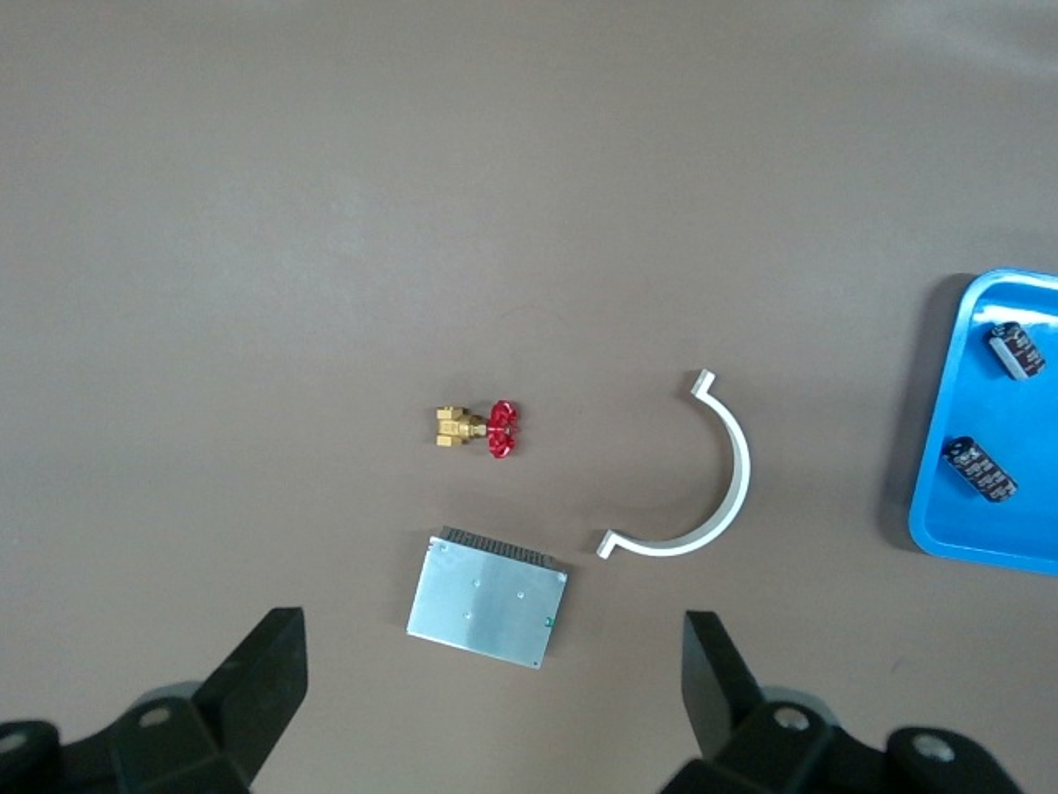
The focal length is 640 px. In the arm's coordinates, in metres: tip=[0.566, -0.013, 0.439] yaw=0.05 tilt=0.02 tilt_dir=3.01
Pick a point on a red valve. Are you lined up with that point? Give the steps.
Red valve: pixel (501, 425)
Spot straight below the gripper: (532, 429)
Offset right in the picture: about -0.026 m
Offset up in the picture: about 0.009 m
Picture right, in the arm's axes = (cos(yaw), sin(yaw)) = (cos(0.05), sin(0.05)) = (0.999, 0.050)
Picture up, in the arm's axes = (-sin(yaw), cos(yaw)) = (-0.050, 0.999)
Move = offset right * picture right + offset up * picture up = -0.026 * (0.999, 0.050) + 0.009 * (-0.050, 0.999) = (-0.026, 0.008) m
Target = tip + move = (0.566, -0.013) + (-0.026, 0.008) = (0.540, -0.005) m
Distance to move = sqrt((-0.026)^2 + 0.008^2) = 0.027 m
Lined up (within 0.02 m)? 0.027 >= 0.02, so no
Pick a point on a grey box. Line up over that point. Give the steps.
Grey box: pixel (490, 594)
Spot straight below the gripper: (532, 429)
Offset right in the picture: about -0.040 m
Offset up in the picture: about -0.148 m
Picture right, in the arm's axes = (cos(yaw), sin(yaw)) = (cos(0.05), sin(0.05)) = (0.999, 0.050)
Picture up, in the arm's axes = (-sin(yaw), cos(yaw)) = (-0.050, 0.999)
Move = offset right * picture right + offset up * picture up = -0.040 * (0.999, 0.050) + (-0.148) * (-0.050, 0.999) = (-0.033, -0.150) m
Target = tip + move = (0.566, -0.013) + (-0.033, -0.150) = (0.533, -0.163) m
Distance to move = sqrt((-0.033)^2 + (-0.150)^2) = 0.154 m
Lined up already (within 0.02 m)? 0.154 >= 0.02, so no
